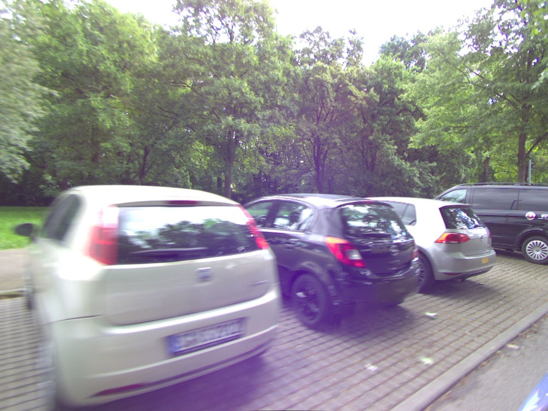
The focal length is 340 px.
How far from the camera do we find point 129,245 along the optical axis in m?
3.49

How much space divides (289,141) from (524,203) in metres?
18.5

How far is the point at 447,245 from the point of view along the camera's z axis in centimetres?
508

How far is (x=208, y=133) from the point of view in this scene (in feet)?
70.3

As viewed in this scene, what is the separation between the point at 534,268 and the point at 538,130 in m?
7.58

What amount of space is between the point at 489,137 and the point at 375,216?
11.6 m

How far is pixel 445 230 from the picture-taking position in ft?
16.8

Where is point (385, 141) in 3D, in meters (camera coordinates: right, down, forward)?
(7.12, -3.93, 21.44)

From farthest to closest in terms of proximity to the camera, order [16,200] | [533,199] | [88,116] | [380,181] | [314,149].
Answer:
[16,200]
[314,149]
[380,181]
[88,116]
[533,199]

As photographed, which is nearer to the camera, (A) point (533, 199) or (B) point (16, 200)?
(A) point (533, 199)

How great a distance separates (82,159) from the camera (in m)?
18.3

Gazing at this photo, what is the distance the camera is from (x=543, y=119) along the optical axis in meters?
11.6

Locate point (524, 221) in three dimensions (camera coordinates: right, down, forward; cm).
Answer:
(623, 38, 822)

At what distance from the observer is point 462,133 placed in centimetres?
1129

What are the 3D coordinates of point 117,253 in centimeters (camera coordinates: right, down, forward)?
(-182, 53, 404)

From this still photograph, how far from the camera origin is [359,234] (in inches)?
143

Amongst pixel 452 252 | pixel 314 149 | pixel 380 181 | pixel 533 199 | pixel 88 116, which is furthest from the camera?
pixel 314 149

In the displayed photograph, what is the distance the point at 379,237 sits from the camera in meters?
3.75

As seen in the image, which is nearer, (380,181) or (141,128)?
(141,128)

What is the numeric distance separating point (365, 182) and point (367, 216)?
18053mm

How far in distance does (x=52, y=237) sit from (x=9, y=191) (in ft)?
124

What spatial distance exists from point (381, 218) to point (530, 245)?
19.9ft

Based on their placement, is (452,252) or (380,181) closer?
(452,252)
